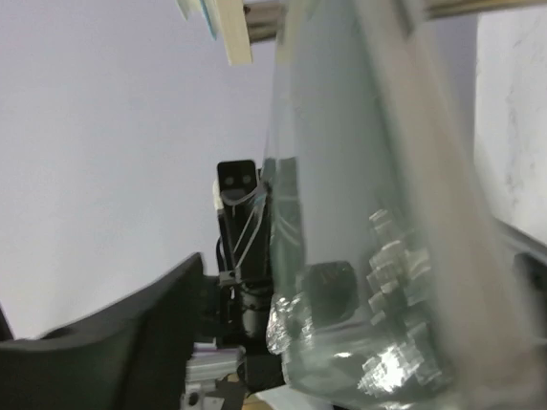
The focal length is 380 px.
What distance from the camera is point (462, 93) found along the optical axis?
0.625 m

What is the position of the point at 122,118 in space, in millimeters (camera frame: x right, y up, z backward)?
(-262, 150, -656)

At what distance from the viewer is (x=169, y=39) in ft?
2.030

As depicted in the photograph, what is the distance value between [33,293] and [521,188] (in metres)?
0.887

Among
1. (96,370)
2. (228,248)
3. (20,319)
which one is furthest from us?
(20,319)

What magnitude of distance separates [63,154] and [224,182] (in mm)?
439

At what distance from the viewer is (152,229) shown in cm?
72.1

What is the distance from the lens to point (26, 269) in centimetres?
74.1

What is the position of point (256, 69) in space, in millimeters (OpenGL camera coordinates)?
(-28, 231, -636)

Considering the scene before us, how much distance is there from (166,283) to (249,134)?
57.8 cm

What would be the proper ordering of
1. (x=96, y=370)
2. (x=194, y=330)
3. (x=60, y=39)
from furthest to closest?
(x=60, y=39), (x=194, y=330), (x=96, y=370)

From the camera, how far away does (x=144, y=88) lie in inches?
25.25

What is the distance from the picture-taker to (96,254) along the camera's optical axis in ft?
2.411

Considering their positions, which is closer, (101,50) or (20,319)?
(101,50)

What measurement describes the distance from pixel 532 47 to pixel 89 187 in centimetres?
71.8

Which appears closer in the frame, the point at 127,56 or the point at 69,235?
the point at 127,56

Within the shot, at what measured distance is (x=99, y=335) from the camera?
0.070 m

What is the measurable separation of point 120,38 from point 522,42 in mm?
592

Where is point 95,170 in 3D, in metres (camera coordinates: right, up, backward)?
(-0.323, 0.063, -0.683)

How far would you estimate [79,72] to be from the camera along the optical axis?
63.0 centimetres

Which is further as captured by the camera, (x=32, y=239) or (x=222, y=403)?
(x=222, y=403)

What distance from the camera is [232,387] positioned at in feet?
2.905

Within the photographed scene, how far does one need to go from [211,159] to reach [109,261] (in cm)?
29.3
